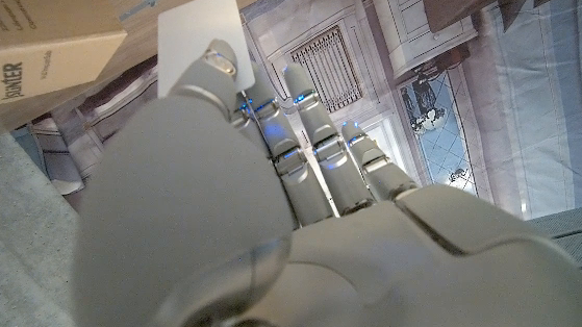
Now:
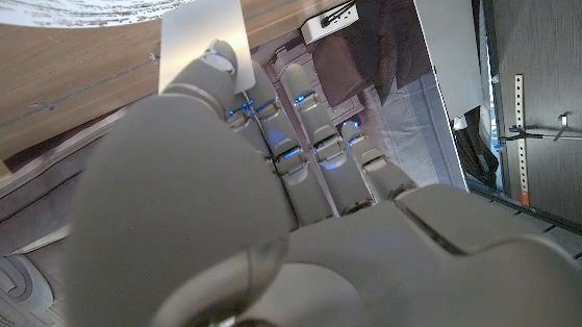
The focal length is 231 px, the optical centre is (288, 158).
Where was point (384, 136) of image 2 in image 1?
[500, 74]
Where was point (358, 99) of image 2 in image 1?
[472, 21]
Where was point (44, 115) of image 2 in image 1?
[145, 18]
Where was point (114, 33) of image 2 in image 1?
out of view
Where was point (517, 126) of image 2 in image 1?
out of view
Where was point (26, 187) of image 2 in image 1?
[131, 105]
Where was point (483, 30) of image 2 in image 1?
out of view
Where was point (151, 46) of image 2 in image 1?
out of view
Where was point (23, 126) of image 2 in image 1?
[129, 32]
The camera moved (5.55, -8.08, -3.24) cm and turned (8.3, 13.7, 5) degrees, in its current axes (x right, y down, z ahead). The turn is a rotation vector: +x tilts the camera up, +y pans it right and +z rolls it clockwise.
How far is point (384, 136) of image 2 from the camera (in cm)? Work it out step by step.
Same point in image 1: (500, 74)
Lens distortion: small, but non-square pixels can throw off triangulation
Depth ≈ 81.0 cm
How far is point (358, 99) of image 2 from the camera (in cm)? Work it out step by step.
Same point in image 1: (472, 21)
Lens distortion: small, but non-square pixels can throw off triangulation
Depth ≈ 76.7 cm
